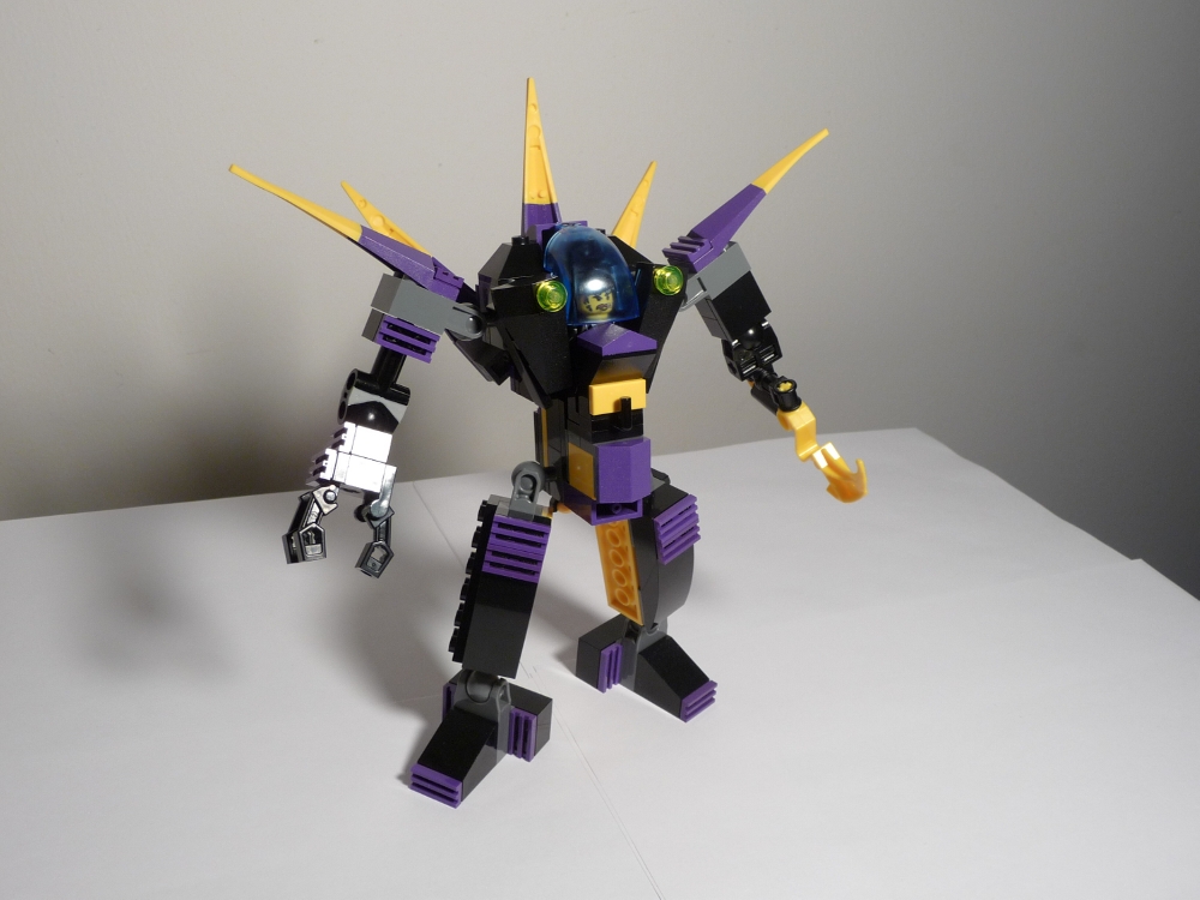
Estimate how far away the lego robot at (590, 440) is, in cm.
33.6
